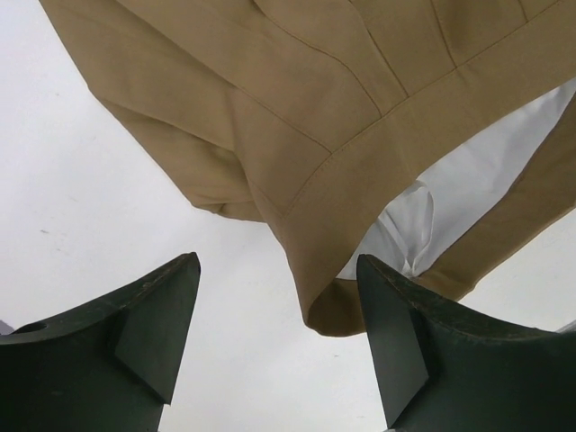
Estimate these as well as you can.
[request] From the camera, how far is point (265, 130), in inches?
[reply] 10 in
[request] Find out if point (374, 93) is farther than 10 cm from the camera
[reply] yes
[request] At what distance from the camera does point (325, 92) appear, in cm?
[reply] 24 cm
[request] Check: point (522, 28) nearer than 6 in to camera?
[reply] no
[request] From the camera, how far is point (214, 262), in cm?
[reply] 33 cm
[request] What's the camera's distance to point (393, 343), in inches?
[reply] 4 in
